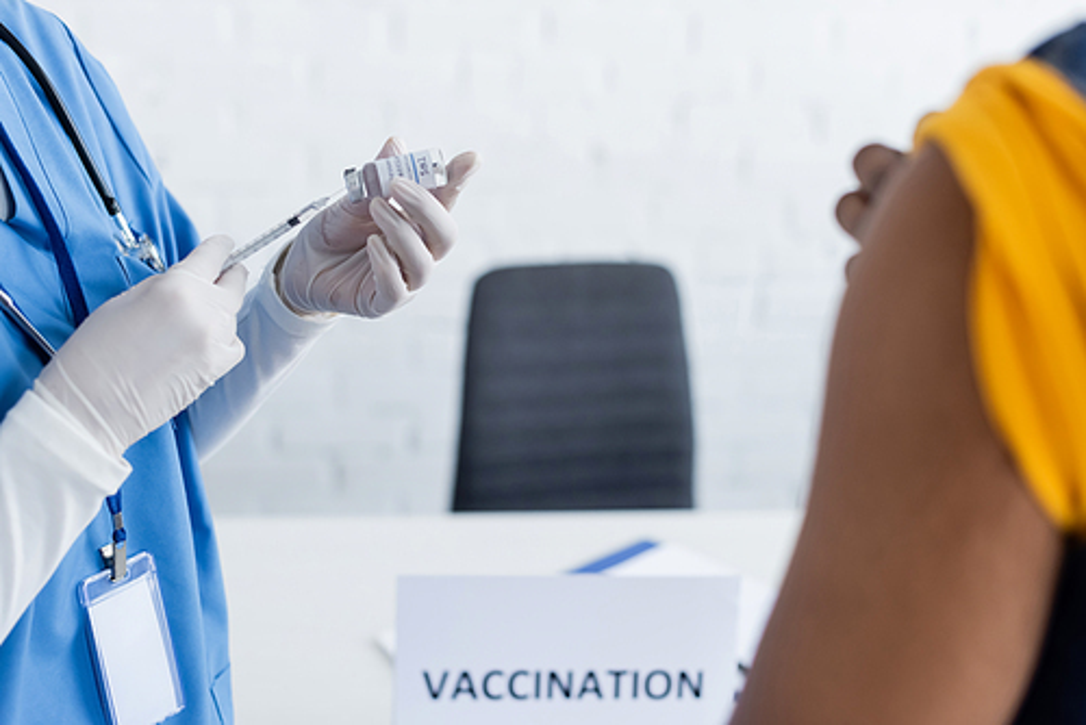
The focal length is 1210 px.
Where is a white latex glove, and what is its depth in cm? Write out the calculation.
Location: (153, 348)
Opposite edges: (77, 417), (242, 268)
Span in the image = sqrt((242 - 77)^2 + (417 - 268)^2) = 222 px
Actual span ≈ 12.5 cm
Distance from the camera = focal length * actual span / span in the image = 1210 * 12.5 / 222 = 68.1 cm
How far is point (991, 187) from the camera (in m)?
0.425
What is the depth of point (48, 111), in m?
0.722
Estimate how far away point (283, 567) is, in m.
1.014
